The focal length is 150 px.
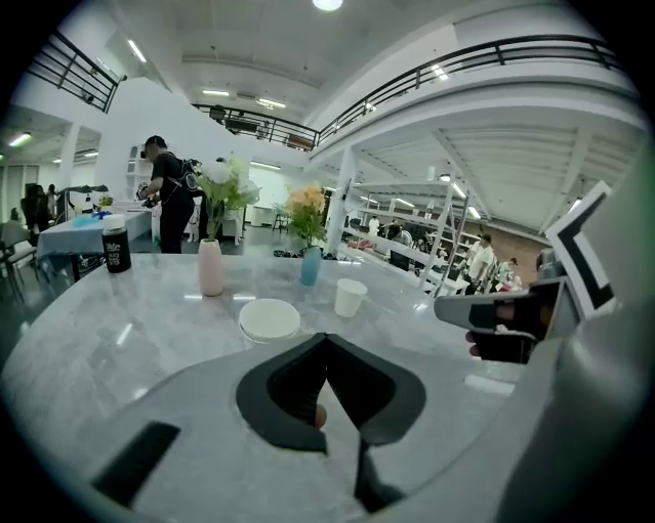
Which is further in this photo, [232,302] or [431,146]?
[431,146]

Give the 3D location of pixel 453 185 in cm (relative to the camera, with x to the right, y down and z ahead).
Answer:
(126.5, -75.5, 120.1)

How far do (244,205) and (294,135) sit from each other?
528.7 cm

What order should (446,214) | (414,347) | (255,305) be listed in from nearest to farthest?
(255,305) < (414,347) < (446,214)

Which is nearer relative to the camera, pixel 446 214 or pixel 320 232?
pixel 320 232

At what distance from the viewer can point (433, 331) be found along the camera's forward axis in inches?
13.70

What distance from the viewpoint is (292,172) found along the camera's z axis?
463.3 centimetres

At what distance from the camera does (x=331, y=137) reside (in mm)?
3058

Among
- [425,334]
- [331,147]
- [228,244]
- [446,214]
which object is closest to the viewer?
[425,334]

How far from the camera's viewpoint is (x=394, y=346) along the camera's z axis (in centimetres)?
28.4

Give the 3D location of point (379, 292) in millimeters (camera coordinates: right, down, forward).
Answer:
(185, 110, 530)

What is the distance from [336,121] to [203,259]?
480.7 centimetres

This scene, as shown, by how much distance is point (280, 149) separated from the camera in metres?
3.852

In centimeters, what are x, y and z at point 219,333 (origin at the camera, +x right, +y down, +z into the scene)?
(-18.6, 12.5, 22.4)

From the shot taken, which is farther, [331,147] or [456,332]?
[331,147]

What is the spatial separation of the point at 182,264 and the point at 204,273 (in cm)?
22.0

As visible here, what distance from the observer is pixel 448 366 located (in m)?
0.233

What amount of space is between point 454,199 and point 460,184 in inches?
78.51

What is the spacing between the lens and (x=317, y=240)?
442 millimetres

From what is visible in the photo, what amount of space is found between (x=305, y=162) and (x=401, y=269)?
417.7cm

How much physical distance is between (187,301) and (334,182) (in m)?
5.827

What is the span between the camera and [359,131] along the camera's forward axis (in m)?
2.305

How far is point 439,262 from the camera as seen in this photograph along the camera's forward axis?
1621mm
